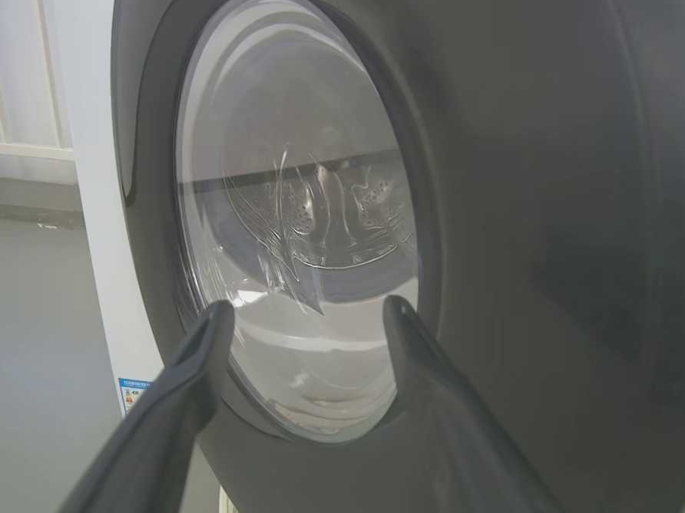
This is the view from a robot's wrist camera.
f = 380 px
[request] Can you tell if point (71,221) is more than 30 in away from the camera?
[reply] Yes.
[request] Can you tell if point (130,284) is more than 44 in away from the camera?
[reply] No.
[request] Can you tell if point (124,373) is more than 11 in away from the camera?
[reply] Yes.
